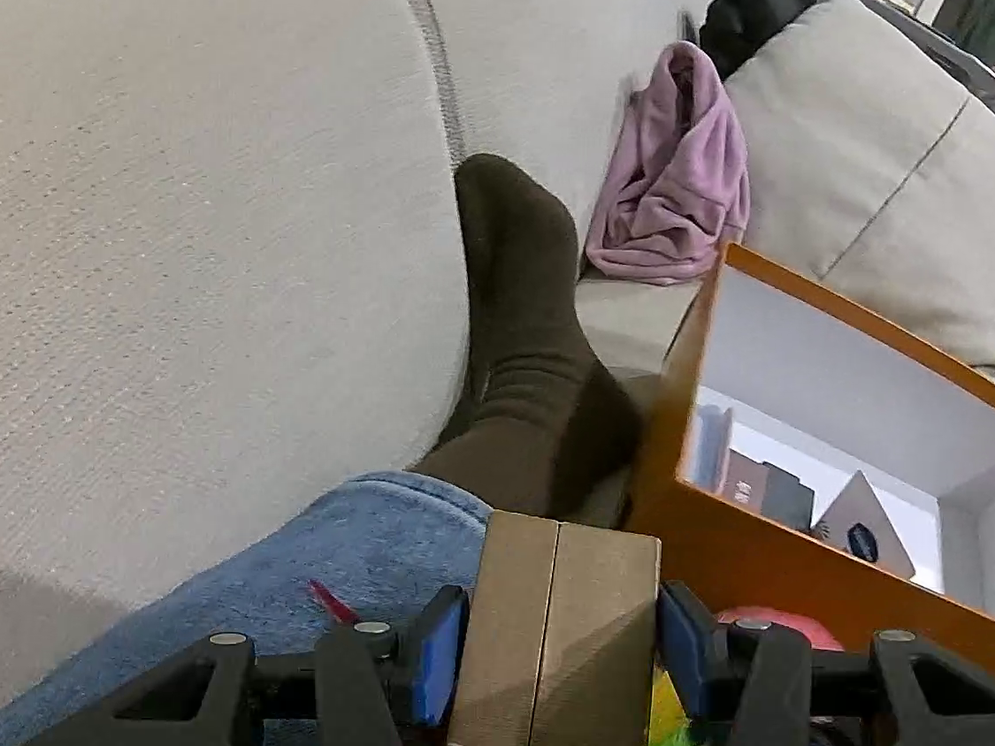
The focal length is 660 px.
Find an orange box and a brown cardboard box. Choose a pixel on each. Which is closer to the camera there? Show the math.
Orange box: at (830, 391), depth: about 41.0 cm
Brown cardboard box: at (560, 646), depth: about 11.8 cm
Depths: 11.8 < 41.0
Closer to the camera: brown cardboard box
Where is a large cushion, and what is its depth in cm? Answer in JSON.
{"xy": [894, 191], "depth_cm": 51.5}
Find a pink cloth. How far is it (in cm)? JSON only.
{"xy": [673, 199], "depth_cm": 49.4}
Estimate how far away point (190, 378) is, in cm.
18.5
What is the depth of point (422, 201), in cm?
29.3
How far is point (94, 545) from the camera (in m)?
0.153
